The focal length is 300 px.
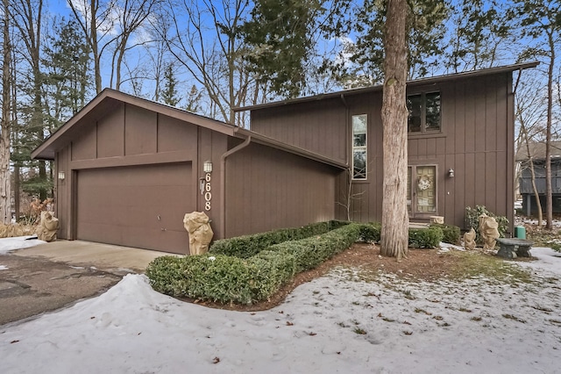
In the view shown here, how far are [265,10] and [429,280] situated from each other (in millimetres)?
6293

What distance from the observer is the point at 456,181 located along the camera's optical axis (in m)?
9.24

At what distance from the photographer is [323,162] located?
31.0 feet

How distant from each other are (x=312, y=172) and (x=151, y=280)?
19.9 feet

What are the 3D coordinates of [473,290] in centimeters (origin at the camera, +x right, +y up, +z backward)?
(280, -149, -434)

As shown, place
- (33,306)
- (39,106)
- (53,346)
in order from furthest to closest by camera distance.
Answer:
(39,106) → (33,306) → (53,346)

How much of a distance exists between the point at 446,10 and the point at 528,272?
742 cm

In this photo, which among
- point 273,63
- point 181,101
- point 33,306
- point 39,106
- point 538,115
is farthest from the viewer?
point 181,101

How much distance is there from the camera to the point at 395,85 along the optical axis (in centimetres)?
617

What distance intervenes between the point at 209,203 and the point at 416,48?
8.30 meters

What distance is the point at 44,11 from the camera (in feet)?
47.2

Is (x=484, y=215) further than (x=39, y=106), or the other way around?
(x=39, y=106)

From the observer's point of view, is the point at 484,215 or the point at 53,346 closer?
the point at 53,346

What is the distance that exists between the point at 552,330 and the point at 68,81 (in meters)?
18.9

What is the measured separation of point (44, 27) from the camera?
14.3 metres

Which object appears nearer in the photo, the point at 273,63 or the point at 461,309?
the point at 461,309

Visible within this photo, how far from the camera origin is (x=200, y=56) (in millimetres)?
16703

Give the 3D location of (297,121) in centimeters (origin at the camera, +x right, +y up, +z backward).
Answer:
(66, 253, -1160)

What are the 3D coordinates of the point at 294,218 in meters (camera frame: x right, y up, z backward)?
(0.41, -0.88, -8.42)

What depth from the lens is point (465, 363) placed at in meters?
2.42

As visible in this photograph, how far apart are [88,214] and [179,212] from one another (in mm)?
3663

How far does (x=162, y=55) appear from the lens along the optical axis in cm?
1769

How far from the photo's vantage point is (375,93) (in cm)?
1023
